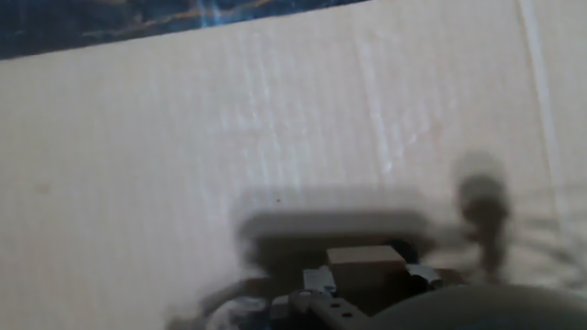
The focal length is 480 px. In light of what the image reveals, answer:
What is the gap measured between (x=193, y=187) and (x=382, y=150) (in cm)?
9.8

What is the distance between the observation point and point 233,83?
0.790ft

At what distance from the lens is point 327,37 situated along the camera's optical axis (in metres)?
0.245

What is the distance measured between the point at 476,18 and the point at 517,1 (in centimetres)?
2.4

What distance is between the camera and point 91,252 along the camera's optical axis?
0.234 meters

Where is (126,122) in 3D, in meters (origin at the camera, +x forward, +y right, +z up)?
(0.236, -0.083, 0.021)

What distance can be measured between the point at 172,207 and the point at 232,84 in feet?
0.225

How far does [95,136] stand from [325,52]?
0.122 metres

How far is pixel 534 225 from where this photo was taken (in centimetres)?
25.0

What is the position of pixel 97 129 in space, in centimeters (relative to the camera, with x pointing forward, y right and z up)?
(23.5, -9.7, 1.7)

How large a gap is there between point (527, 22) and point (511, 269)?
0.127 metres

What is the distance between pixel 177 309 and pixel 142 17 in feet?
0.481

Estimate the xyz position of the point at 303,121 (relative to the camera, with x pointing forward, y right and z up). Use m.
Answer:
(0.243, 0.005, 0.022)

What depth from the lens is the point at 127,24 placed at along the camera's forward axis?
239 millimetres

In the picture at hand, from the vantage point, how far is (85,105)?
0.235 metres

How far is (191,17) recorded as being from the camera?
241mm

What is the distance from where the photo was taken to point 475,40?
0.250m

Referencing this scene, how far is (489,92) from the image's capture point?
250 millimetres
